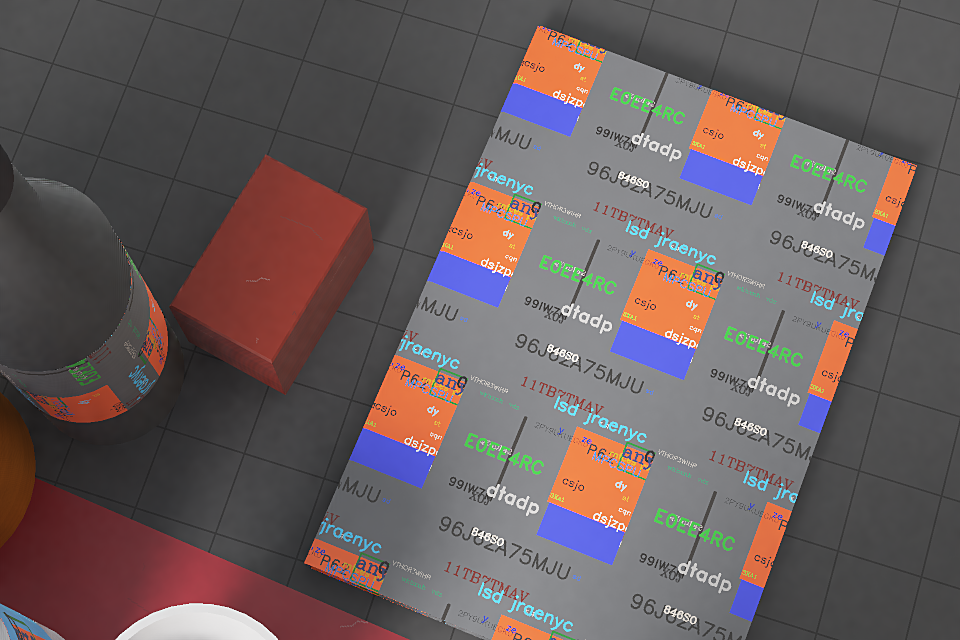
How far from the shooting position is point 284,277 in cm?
67.6

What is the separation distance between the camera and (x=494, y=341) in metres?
0.711

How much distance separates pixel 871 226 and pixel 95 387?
1.026 ft

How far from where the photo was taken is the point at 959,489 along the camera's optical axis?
705 millimetres

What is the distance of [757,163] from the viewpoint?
732mm

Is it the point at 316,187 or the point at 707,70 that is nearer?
the point at 316,187

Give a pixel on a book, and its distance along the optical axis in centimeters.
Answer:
(615,361), 70.9 centimeters

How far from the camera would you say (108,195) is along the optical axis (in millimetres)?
739

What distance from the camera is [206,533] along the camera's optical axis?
27.54 inches

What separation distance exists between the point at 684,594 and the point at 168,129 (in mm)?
283

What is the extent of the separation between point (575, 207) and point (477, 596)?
0.161 m

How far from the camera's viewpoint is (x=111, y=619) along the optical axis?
2.264ft

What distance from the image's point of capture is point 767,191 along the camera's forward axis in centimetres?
72.9

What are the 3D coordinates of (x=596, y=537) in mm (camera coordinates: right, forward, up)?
(45, 689, -83)

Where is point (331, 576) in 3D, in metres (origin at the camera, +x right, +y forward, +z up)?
(-0.057, 0.694, -0.099)

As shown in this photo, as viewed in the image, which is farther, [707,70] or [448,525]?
[707,70]

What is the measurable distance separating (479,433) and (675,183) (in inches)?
5.13
